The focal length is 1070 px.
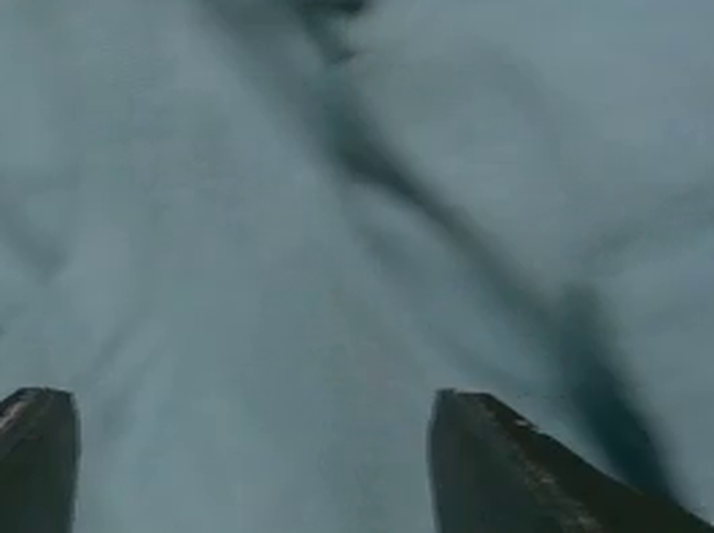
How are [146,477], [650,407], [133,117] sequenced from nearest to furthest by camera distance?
[650,407] → [133,117] → [146,477]

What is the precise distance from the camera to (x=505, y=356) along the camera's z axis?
197 mm

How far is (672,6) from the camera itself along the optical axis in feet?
0.62

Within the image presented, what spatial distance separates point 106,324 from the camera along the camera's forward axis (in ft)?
0.72

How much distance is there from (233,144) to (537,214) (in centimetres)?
5.6

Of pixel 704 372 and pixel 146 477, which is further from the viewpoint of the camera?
pixel 146 477

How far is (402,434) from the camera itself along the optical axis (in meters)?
0.20

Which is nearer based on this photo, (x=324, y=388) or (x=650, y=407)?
(x=650, y=407)

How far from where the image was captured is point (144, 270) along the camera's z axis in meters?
0.21

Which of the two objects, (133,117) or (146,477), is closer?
(133,117)

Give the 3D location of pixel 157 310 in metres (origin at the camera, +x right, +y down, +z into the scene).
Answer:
(-0.041, 0.009, 0.213)

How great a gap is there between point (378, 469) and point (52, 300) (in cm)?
7.5

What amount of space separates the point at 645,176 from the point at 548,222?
0.059 ft

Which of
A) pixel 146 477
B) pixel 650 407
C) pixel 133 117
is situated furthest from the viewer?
pixel 146 477

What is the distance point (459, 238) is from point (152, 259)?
0.201 ft

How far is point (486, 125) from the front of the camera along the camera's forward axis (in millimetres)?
189

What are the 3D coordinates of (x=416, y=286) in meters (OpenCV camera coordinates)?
(0.010, 0.004, 0.195)

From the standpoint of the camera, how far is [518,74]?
0.19 meters

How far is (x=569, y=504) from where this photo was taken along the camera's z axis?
9.8 cm

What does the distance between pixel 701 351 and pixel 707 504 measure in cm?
2.5

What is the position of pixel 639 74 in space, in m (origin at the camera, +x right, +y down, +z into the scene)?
(0.048, -0.033, 0.188)

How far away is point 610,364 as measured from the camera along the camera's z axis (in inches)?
7.28

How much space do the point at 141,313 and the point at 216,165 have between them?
0.04 metres
